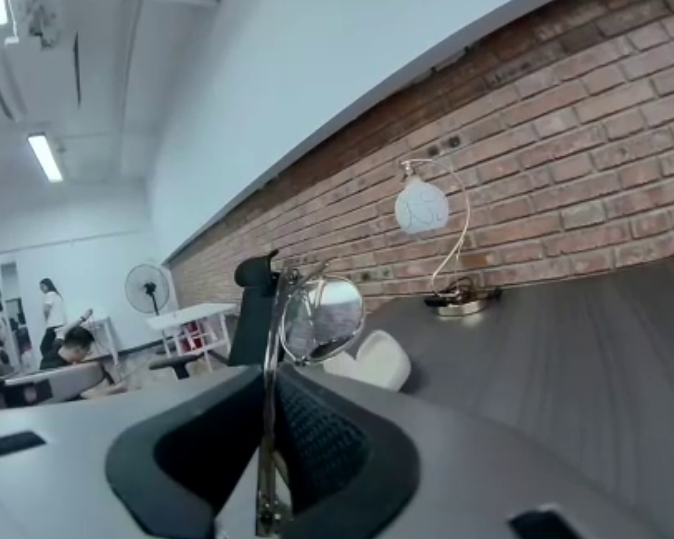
Camera-to-point (450, 395) range?
A) 57.9 cm
B) 35.4 cm
C) 155.0 cm
D) 94.8 cm
B) 35.4 cm
Please tell me the depth of the case at pixel (376, 360) as seen from the camera.
A) 21.3 cm
B) 45.0 cm
B) 45.0 cm
Depth-wise, how much farther is point (107, 97) than point (465, 352)?
A) 206.3 cm
B) 110.7 cm
C) 717.1 cm
D) 384.6 cm
B) 110.7 cm
How much farther from the viewer is point (138, 337) than point (478, 277)?
A) 123.7 cm
B) 255.4 cm
B) 255.4 cm
Which has the larger distance to the camera, point (176, 78) or point (329, 108)?
A) point (329, 108)
B) point (176, 78)
B) point (176, 78)
